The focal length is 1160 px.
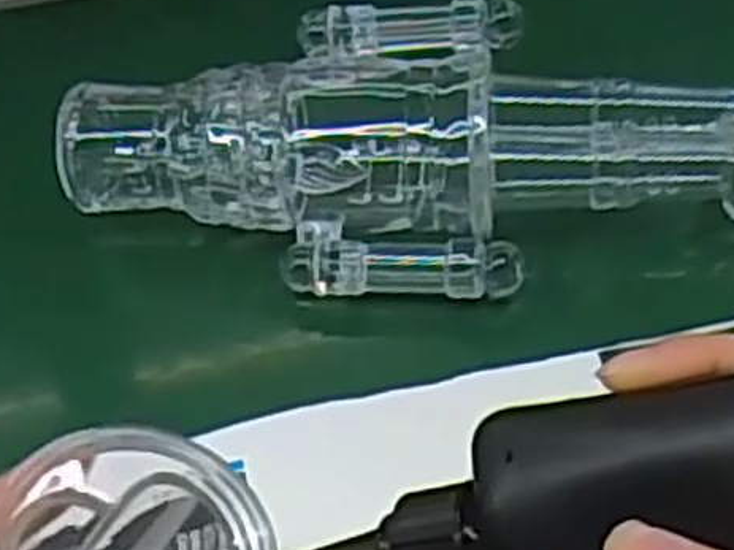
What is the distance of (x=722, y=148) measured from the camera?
47.0 centimetres

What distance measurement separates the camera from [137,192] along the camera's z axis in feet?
1.640

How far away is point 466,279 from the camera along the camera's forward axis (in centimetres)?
46.2

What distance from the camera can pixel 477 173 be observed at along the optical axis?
0.454 meters

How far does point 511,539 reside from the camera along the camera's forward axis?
0.247 m

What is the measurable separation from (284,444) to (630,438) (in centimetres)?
20.4

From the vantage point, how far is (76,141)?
0.477m

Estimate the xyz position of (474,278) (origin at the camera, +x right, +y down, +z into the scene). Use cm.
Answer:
(4.3, 0.1, 46.2)

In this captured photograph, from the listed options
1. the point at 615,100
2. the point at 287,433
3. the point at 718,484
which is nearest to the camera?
the point at 718,484

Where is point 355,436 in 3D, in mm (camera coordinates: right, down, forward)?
(-4, 59, 422)

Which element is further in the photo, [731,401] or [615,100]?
[615,100]

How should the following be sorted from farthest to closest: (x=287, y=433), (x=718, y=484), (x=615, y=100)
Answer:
1. (x=615, y=100)
2. (x=287, y=433)
3. (x=718, y=484)

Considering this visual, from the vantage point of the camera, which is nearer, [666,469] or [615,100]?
[666,469]

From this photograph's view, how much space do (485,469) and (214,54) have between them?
57.6 centimetres

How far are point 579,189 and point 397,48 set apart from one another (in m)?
0.101

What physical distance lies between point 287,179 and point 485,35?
0.104 m

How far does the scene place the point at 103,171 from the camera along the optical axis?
1.612 ft

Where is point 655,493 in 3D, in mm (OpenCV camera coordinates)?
(58, 44, 229)

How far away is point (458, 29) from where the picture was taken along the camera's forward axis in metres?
0.499

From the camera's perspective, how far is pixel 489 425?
25.6 centimetres

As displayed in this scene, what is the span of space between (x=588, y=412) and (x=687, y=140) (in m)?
0.262

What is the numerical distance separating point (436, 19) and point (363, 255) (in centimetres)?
11.2

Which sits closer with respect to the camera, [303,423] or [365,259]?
[303,423]
